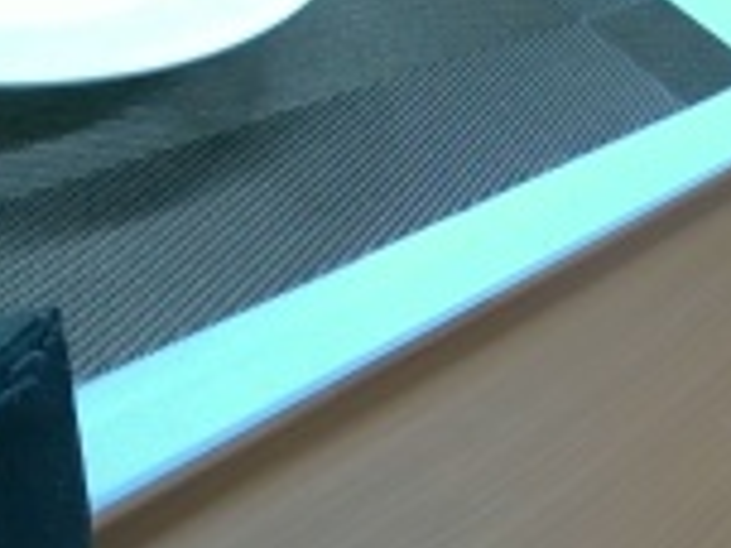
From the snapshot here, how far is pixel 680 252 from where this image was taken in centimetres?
28.0

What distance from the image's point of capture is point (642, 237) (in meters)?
0.271

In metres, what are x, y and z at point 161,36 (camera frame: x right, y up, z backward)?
(-0.044, 0.052, -0.239)

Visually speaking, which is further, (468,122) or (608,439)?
(468,122)

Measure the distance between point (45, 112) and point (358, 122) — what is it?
0.080 meters

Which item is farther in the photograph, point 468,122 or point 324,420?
point 468,122

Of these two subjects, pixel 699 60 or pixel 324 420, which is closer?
pixel 324 420

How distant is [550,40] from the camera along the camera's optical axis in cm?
34.8

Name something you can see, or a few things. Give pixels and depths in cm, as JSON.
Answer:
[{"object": "tray", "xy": [718, 545], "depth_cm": 21.3}]

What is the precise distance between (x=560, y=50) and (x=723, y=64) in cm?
6.9

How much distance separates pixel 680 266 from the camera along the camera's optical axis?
27.5 centimetres

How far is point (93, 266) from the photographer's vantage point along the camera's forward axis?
230 mm

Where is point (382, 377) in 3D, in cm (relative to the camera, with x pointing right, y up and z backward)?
(0.4, -2.1, -21.3)

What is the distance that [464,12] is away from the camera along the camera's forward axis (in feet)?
1.135

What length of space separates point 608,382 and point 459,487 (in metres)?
0.052

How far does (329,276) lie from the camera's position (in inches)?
9.69

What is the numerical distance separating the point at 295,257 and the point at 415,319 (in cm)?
3.2

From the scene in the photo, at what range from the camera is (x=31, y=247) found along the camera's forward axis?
0.230m
